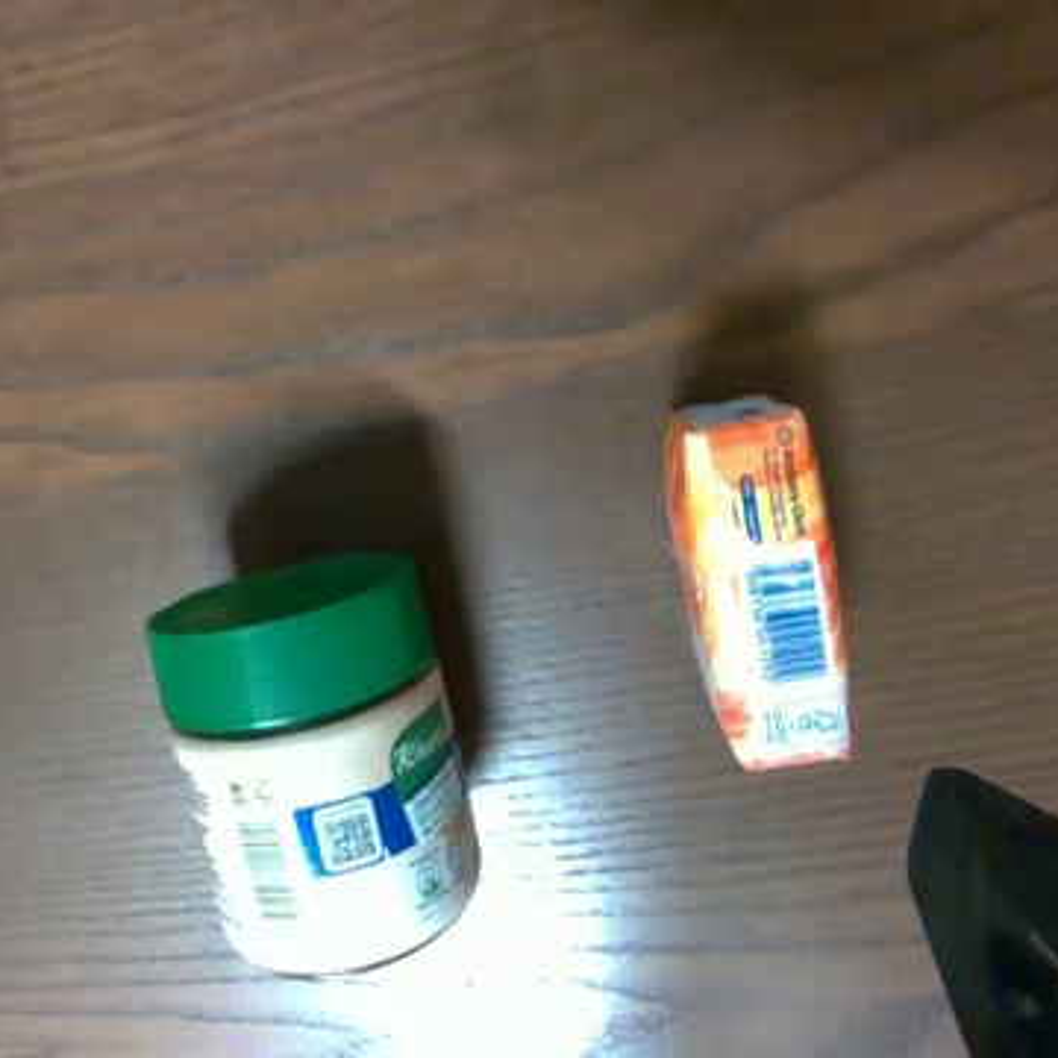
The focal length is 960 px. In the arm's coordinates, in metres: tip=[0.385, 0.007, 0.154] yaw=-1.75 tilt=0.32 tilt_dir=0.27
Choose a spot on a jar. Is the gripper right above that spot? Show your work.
Jar: pixel (292, 650)
Spot straight below the gripper: (496, 571)
Offset right in the image ≈ -0.038 m
Offset up in the image ≈ -0.007 m
Image right, in the arm's axes = (cos(yaw), sin(yaw)) = (cos(-1.75), sin(-1.75)) = (-0.178, -0.984)
Image up, in the arm's axes = (-sin(yaw), cos(yaw)) = (0.984, -0.178)
Move = offset right · image right + offset up · image up = -0.038 · (-0.178, -0.984) + (-0.007) · (0.984, -0.178) = (0.000, 0.039) m
Goal = tip + move = (0.385, 0.007) + (0.000, 0.039) = (0.385, 0.046) m
Length of the move = √(0.000² + 0.039²) = 0.039 m
Lined up (within 0.02 m)? 0.039 ≥ 0.02, so no
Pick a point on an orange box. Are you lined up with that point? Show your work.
Orange box: pixel (750, 527)
Spot straight below the gripper: (496, 571)
Offset right in the image ≈ 0.054 m
Offset up in the image ≈ 0.021 m
Image right, in the arm's axes = (cos(yaw), sin(yaw)) = (cos(-1.75), sin(-1.75)) = (-0.178, -0.984)
Image up, in the arm's axes = (-sin(yaw), cos(yaw)) = (0.984, -0.178)
Move = offset right · image right + offset up · image up = 0.054 · (-0.178, -0.984) + 0.021 · (0.984, -0.178) = (0.011, -0.057) m
Goal = tip + move = (0.385, 0.007) + (0.011, -0.057) = (0.396, -0.050) m
Length of the move = √(0.011² + (-0.057)²) = 0.058 m
Lined up (within 0.02 m)? 0.058 ≥ 0.02, so no
